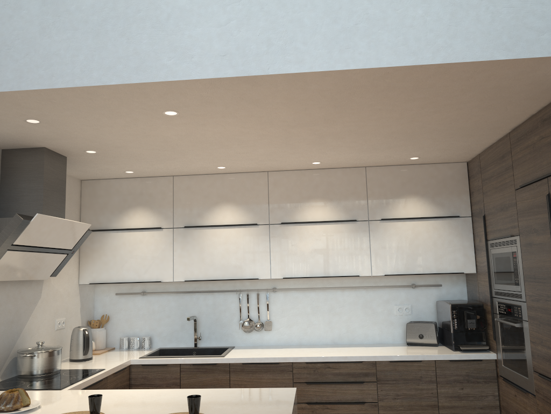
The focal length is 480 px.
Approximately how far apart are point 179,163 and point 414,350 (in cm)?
242

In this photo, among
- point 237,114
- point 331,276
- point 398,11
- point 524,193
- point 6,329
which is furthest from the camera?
point 331,276

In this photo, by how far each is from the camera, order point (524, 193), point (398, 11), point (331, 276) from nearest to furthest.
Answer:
point (398, 11), point (524, 193), point (331, 276)

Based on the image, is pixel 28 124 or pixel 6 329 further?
pixel 6 329

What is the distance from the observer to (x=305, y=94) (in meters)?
2.42

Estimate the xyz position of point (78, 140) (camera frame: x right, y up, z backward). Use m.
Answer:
(-1.28, 0.43, -3.12)

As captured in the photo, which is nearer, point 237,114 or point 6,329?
point 237,114

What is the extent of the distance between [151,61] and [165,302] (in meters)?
2.79

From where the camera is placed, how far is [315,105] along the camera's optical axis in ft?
8.53

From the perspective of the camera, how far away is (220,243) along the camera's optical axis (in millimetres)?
4194

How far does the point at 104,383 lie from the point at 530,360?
2872 millimetres

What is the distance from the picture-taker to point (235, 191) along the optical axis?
425 centimetres

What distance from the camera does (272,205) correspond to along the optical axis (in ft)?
13.8

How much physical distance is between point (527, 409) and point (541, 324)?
2.19 ft

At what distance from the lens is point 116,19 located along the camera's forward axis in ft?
7.45

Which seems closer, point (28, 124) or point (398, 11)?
point (398, 11)

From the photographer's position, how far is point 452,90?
2430mm

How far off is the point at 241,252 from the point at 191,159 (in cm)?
95

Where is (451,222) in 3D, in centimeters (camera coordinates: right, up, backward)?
(149, -13, -404)

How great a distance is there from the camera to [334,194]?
13.7 ft

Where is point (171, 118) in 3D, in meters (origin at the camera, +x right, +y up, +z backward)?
(-0.60, 0.51, -2.74)

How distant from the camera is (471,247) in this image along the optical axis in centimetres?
401

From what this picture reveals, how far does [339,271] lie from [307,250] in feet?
1.07
